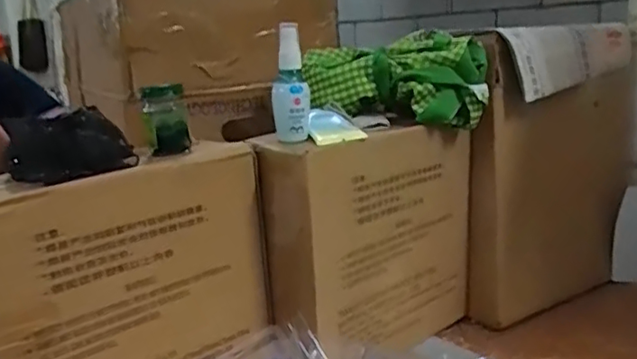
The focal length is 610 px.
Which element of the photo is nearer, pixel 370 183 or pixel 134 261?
pixel 134 261

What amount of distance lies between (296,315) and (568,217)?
416 mm

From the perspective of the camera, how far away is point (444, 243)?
76.0 cm

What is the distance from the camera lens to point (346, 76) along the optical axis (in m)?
0.724

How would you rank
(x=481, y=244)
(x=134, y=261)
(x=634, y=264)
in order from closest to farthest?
(x=134, y=261) < (x=481, y=244) < (x=634, y=264)

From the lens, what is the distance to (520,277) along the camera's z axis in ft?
2.677

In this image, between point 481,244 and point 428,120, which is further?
point 481,244

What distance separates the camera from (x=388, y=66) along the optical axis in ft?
2.338

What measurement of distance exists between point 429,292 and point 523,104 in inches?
10.27

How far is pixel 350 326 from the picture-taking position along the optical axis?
26.02 inches

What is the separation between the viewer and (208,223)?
59.8 centimetres

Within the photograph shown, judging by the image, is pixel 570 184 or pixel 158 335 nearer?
pixel 158 335

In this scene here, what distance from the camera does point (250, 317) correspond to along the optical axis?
63.7 centimetres

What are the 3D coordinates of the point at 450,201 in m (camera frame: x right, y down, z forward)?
(0.166, 0.028, 0.761)

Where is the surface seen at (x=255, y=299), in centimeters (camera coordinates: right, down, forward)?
(-6.6, 12.6, 63.9)

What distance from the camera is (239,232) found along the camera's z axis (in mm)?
621

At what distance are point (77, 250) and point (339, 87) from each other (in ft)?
1.182

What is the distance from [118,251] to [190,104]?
1.086 ft

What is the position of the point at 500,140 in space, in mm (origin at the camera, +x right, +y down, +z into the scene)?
(229, -49, 761)

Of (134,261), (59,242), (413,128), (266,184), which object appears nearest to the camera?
(59,242)

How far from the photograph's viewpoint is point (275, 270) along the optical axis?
64.7 centimetres

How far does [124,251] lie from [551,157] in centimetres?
54.1

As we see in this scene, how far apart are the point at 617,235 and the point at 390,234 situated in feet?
1.492
